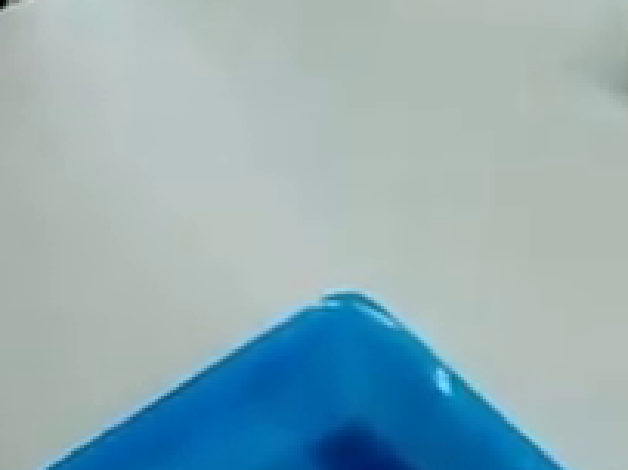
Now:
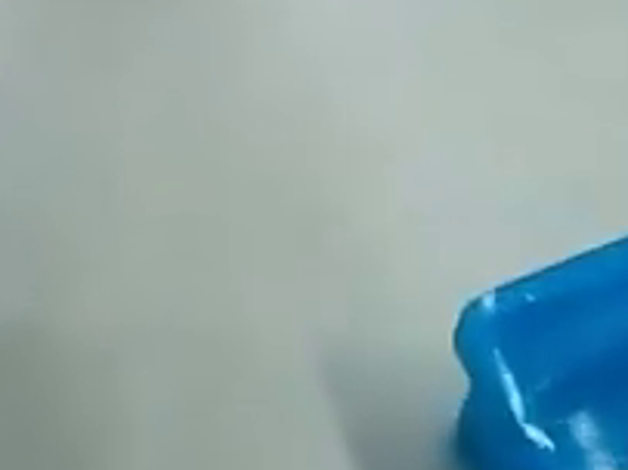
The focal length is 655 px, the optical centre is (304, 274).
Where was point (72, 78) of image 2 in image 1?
out of view
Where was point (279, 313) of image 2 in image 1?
out of view
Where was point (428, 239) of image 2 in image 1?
[63, 422]
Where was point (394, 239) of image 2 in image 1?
[34, 429]
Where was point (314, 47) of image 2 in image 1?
out of view
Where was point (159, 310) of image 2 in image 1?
out of view
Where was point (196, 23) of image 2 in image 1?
out of view
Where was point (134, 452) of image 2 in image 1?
out of view
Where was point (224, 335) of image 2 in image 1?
out of view
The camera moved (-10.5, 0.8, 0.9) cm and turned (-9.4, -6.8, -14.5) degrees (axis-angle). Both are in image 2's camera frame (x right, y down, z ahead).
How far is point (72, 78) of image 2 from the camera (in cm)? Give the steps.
Same point in image 1: out of view, so can't triangulate
Depth ≈ 28.9 cm
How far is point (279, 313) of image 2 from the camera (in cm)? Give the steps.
Same point in image 1: out of view, so can't triangulate
Depth ≈ 20.3 cm
